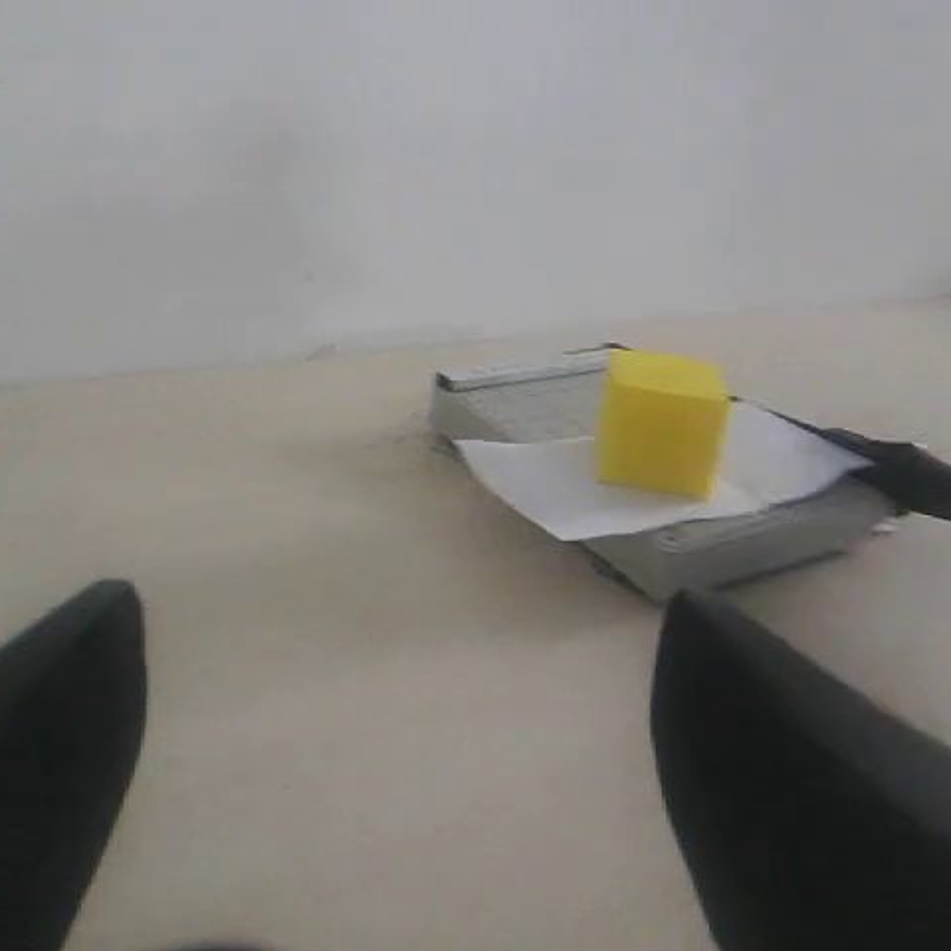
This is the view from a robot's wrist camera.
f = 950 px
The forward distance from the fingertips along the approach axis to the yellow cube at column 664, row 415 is 15.3 inches.
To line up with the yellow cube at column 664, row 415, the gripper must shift right.
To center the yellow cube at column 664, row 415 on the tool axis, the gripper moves 5.8 inches right and 4.1 inches down.
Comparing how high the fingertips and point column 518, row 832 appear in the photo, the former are higher.
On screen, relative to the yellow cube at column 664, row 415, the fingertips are lower.
